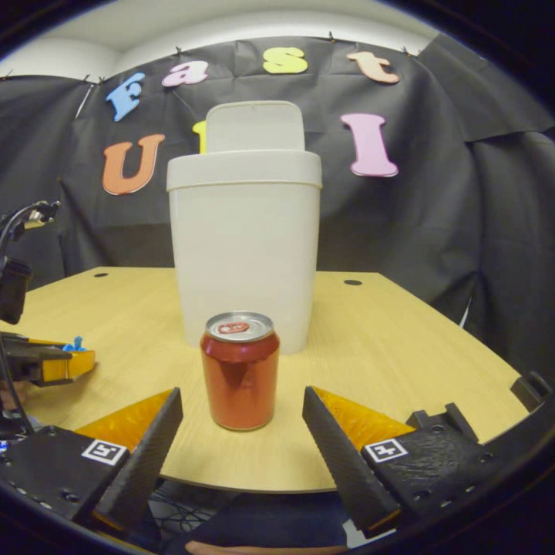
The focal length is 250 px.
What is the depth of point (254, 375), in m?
0.169
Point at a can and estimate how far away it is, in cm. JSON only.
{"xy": [240, 369], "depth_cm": 16.5}
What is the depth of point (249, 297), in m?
0.313
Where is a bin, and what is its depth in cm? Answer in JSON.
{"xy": [246, 254], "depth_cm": 29.3}
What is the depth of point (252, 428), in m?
0.191
